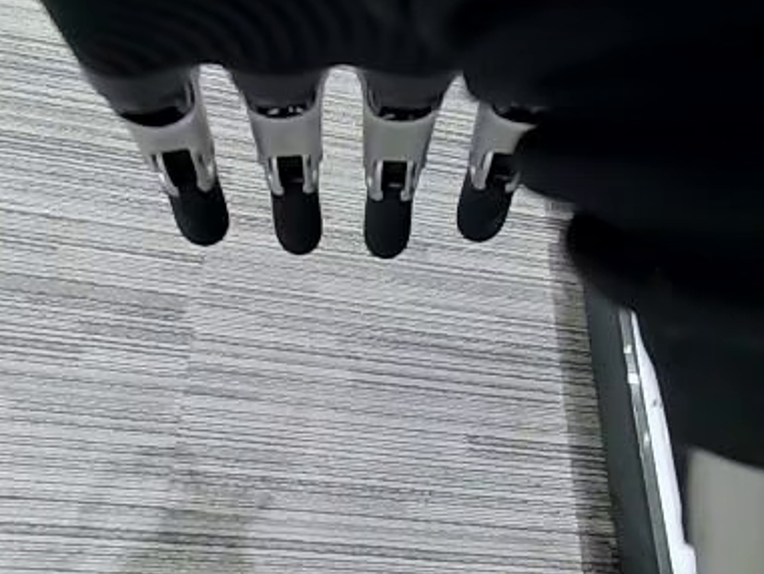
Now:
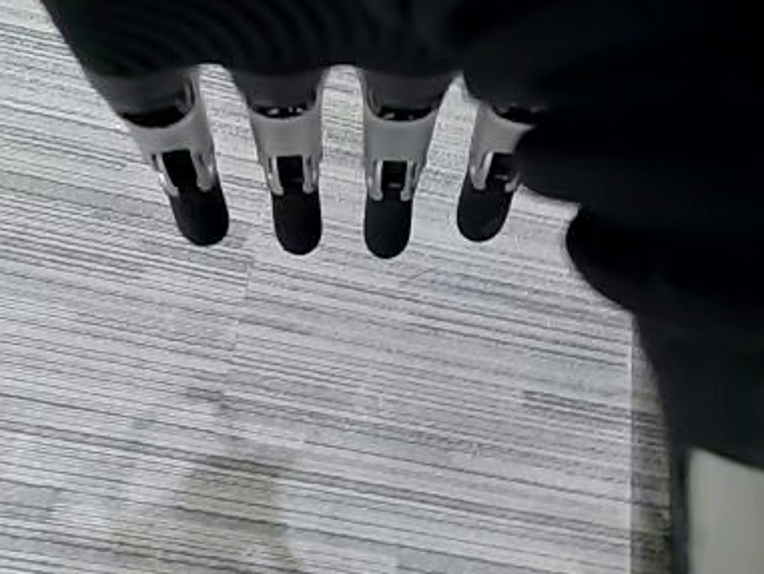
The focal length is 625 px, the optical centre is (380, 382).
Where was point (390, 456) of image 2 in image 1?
[345, 513]
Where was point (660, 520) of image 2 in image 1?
[608, 548]
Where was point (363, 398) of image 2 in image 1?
[314, 457]
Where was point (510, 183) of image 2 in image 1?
on the gripper
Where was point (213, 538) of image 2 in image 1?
out of view
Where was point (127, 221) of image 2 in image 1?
[61, 303]
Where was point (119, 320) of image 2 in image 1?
[58, 403]
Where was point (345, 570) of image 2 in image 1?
out of view
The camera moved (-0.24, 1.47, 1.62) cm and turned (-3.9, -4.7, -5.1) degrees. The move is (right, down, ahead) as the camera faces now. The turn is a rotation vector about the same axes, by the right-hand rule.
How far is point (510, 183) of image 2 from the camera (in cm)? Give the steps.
Same point in image 1: it moves with the camera, so can't triangulate
Estimated depth: about 18.4 cm
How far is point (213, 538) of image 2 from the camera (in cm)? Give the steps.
Same point in image 1: out of view, so can't triangulate
Estimated depth: about 58.3 cm
